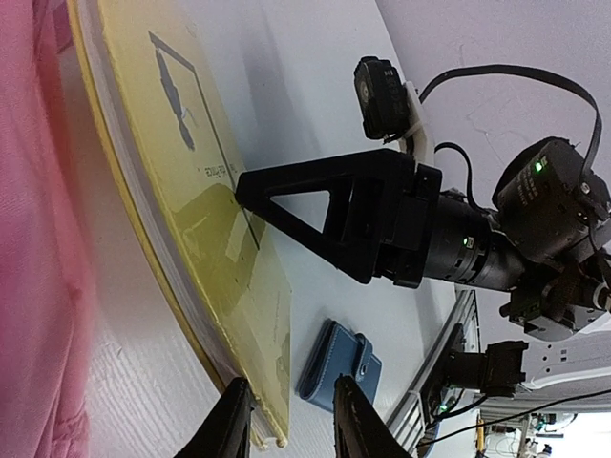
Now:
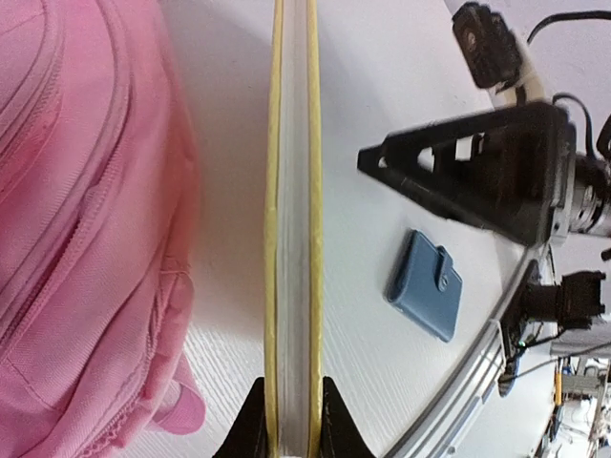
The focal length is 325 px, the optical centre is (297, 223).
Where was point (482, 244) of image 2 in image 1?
[406, 319]
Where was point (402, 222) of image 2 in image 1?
[321, 313]
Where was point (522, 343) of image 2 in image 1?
[443, 406]
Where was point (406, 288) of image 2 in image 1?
[320, 384]
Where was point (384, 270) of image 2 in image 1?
[297, 366]
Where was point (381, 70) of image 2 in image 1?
[316, 139]
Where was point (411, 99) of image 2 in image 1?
hidden
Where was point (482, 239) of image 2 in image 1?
[406, 314]
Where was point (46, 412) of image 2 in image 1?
out of view
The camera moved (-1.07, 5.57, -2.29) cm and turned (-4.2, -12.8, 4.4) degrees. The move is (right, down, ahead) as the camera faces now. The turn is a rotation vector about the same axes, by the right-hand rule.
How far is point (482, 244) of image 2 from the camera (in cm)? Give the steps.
Match in image 1: (406, 319)
Lens distortion: too large to triangulate
Estimated depth ≈ 38.9 cm
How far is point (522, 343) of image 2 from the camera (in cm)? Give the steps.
Match in image 1: (443, 406)
Lens distortion: too large to triangulate
Estimated depth ≈ 40.8 cm
